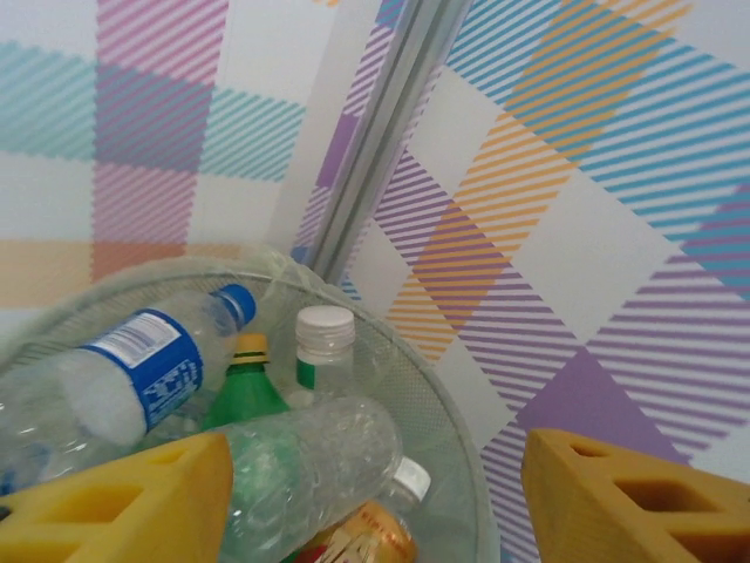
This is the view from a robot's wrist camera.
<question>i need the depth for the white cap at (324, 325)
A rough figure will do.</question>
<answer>Approx. 31 cm.</answer>
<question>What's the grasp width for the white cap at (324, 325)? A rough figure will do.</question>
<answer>Approx. 4 cm.</answer>
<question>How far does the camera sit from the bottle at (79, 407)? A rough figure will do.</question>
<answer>Approx. 20 cm.</answer>
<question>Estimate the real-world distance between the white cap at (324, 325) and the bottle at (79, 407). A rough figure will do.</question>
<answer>Approx. 15 cm.</answer>
